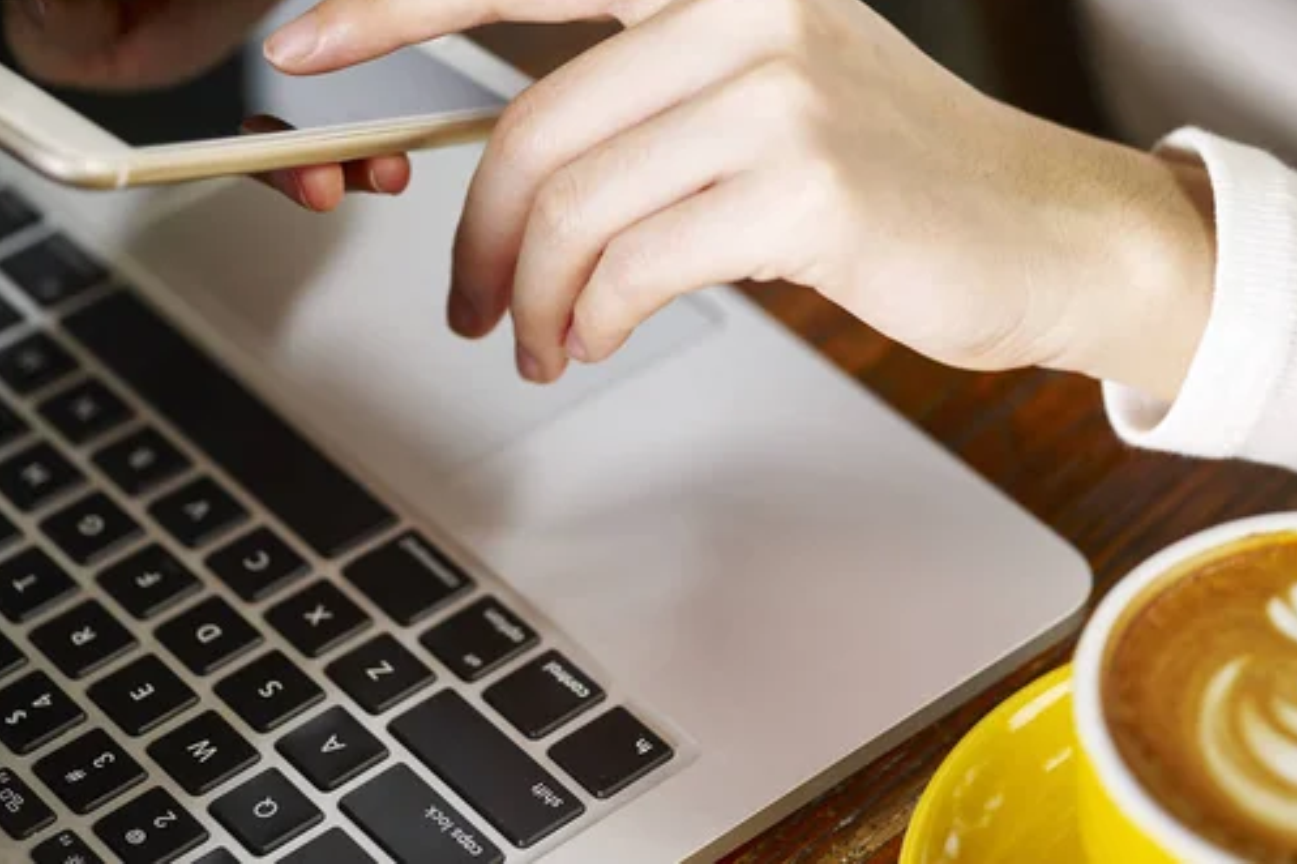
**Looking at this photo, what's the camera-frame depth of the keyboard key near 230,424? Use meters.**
0.636 m

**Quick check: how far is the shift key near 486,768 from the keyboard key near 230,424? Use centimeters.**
11.1 cm

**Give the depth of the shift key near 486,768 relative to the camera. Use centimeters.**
56.3 cm

